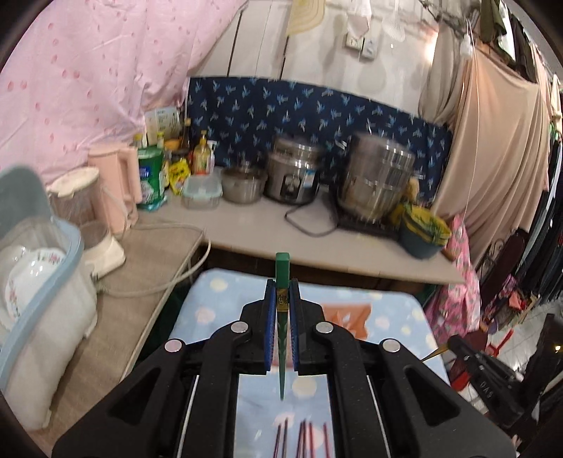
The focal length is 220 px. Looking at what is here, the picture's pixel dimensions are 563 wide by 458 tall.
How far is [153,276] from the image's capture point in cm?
42.6

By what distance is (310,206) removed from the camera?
937 mm

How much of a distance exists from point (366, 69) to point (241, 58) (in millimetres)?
674

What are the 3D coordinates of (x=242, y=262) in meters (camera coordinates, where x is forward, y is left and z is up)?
(0.716, 0.135, -0.115)

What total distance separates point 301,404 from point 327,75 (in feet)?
4.249

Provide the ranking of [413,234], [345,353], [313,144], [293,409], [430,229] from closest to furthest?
[345,353] < [293,409] < [430,229] < [413,234] < [313,144]

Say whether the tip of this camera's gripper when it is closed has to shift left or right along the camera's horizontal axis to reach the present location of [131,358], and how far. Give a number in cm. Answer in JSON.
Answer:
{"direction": "left", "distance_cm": 26.4}

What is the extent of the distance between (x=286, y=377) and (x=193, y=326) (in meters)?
0.229

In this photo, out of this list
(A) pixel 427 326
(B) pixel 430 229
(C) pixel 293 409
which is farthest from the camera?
(B) pixel 430 229

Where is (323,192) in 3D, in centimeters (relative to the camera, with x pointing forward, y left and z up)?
(110.9, -21.8, 18.8)

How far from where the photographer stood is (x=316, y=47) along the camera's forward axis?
32.46 inches

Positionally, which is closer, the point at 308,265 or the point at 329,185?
the point at 308,265

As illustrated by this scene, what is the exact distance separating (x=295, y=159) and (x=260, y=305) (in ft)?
2.497

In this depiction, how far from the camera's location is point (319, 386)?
344 mm

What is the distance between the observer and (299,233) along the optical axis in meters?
0.748

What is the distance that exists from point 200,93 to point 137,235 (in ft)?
2.658

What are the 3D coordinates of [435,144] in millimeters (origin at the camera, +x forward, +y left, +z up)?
(882, -825, 452)

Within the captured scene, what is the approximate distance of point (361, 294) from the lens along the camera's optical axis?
23.22 inches

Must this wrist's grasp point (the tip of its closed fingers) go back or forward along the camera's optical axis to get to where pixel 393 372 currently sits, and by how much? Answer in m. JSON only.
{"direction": "back", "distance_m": 0.080}

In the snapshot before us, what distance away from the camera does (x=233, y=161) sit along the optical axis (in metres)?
1.140

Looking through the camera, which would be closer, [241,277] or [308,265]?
[241,277]

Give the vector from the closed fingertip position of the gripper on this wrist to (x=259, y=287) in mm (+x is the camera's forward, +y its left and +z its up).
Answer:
(425, 60, -121)

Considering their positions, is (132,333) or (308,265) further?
(308,265)

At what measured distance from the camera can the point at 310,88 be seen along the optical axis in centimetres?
86.3

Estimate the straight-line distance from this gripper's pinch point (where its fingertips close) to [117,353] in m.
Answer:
0.368

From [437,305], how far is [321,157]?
0.888 m

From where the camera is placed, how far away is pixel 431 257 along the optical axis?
2.565ft
